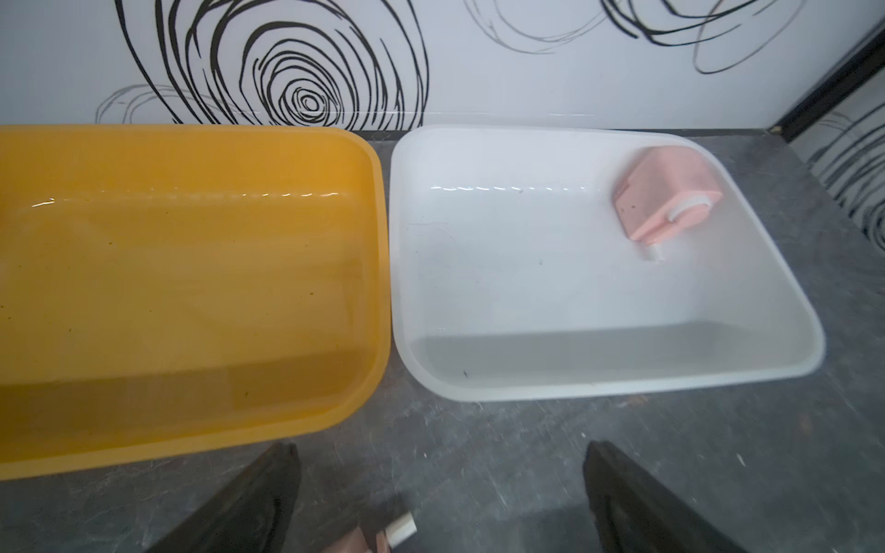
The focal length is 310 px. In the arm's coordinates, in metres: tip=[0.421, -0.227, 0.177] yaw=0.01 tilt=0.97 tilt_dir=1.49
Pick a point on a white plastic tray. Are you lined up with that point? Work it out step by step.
White plastic tray: at (536, 306)
Where the gripper would land, going straight down: (411, 455)
Error right in the image ≈ 0.120 m
Error up in the image ≈ 0.125 m
Image right, in the arm's axes = (cos(yaw), sin(yaw)) = (cos(0.01), sin(0.01)) = (1.000, 0.010)
Image up, in the arm's axes = (-sin(yaw), cos(yaw)) = (-0.010, 1.000)
Move = error right × image right + error up × image up = 0.120 × (1.000, 0.010) + 0.125 × (-0.010, 1.000) = (0.119, 0.126) m
Target = tip + move = (0.421, -0.227) + (0.119, 0.126) = (0.540, -0.101) m
Distance to move = √(0.119² + 0.126²) = 0.173 m
Lined up (within 0.02 m)? 0.173 ≥ 0.02, so no
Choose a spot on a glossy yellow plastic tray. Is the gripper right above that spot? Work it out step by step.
Glossy yellow plastic tray: at (195, 269)
Where the gripper would land, going straight down: (411, 455)
Error right in the image ≈ -0.208 m
Error up in the image ≈ 0.143 m
Image right, in the arm's axes = (cos(yaw), sin(yaw)) = (cos(0.01), sin(0.01)) = (1.000, 0.010)
Image up, in the arm's axes = (-sin(yaw), cos(yaw)) = (-0.010, 1.000)
Move = error right × image right + error up × image up = -0.208 × (1.000, 0.010) + 0.143 × (-0.010, 1.000) = (-0.209, 0.141) m
Target = tip + move = (0.421, -0.227) + (-0.209, 0.141) = (0.212, -0.086) m
Distance to move = √((-0.209)² + 0.141²) = 0.252 m
Lined up (within 0.02 m)? 0.252 ≥ 0.02, so no
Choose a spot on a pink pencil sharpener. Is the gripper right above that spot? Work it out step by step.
Pink pencil sharpener: at (668, 192)
Where the gripper would land, going straight down: (411, 455)
Error right in the image ≈ 0.238 m
Error up in the image ≈ 0.213 m
Image right, in the arm's axes = (cos(yaw), sin(yaw)) = (cos(0.01), sin(0.01)) = (1.000, 0.010)
Image up, in the arm's axes = (-sin(yaw), cos(yaw)) = (-0.010, 1.000)
Move = error right × image right + error up × image up = 0.238 × (1.000, 0.010) + 0.213 × (-0.010, 1.000) = (0.236, 0.215) m
Target = tip + move = (0.421, -0.227) + (0.236, 0.215) = (0.657, -0.012) m
Distance to move = √(0.236² + 0.215²) = 0.319 m
Lined up (within 0.02 m)? 0.319 ≥ 0.02, so no
